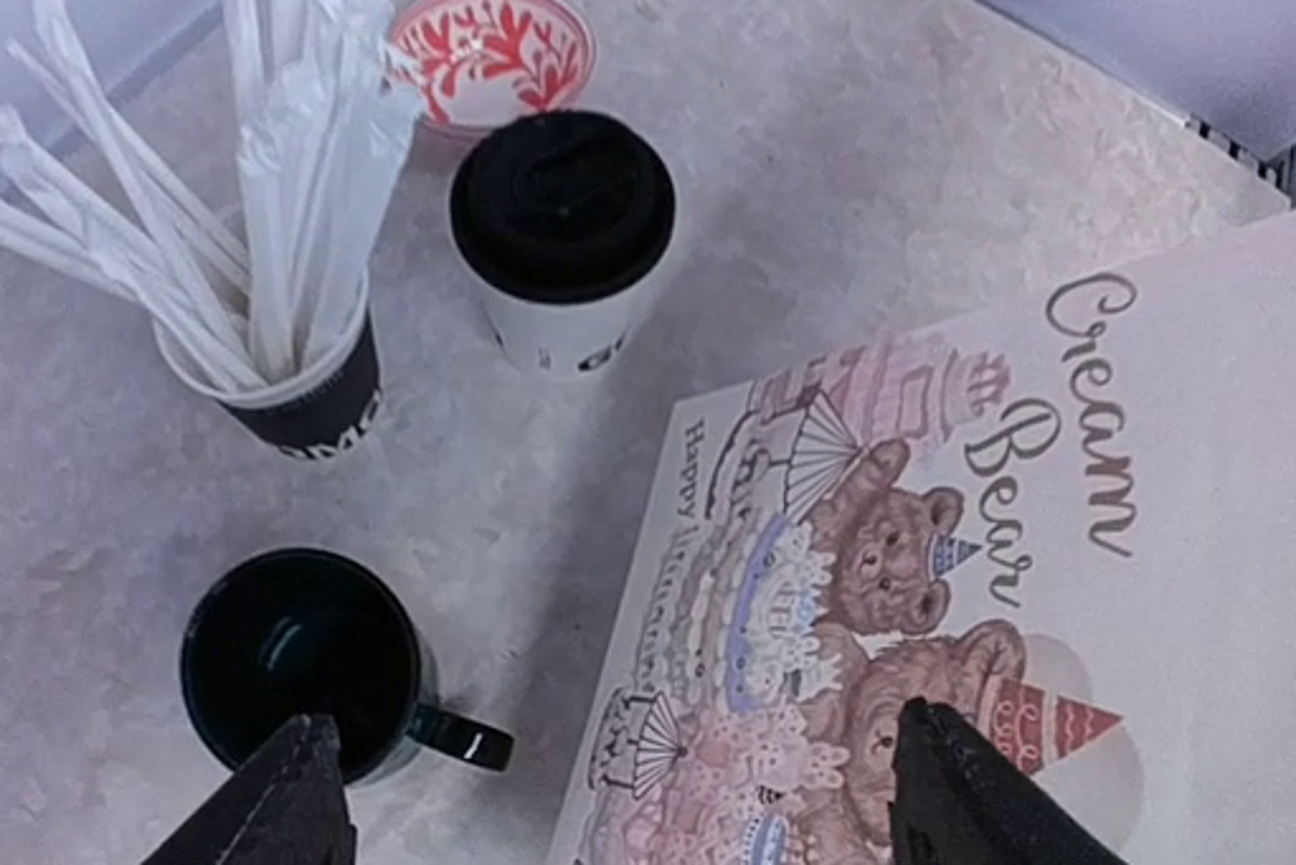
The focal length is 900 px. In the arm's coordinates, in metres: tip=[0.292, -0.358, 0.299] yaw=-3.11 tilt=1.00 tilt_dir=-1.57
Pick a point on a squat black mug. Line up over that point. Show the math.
Squat black mug: at (305, 658)
Going straight down, the gripper lands at: (583, 792)
Gap right in the image ~ -0.119 m
Gap up in the image ~ 0.053 m
Image right, in the arm's axes = (cos(yaw), sin(yaw)) = (cos(-3.11), sin(-3.11)) = (-1.000, -0.032)
Image up, in the arm's axes = (-sin(yaw), cos(yaw)) = (0.032, -1.000)
Move = gap right * image right + gap up * image up = -0.119 * (-1.000, -0.032) + 0.053 * (0.032, -1.000) = (0.121, -0.049) m
Goal = tip + move = (0.292, -0.358) + (0.121, -0.049) = (0.413, -0.407) m
Distance to move = sqrt(0.121**2 + (-0.049)**2) = 0.131 m
Already lined up (within 0.02 m)? 0.131 >= 0.02, so no
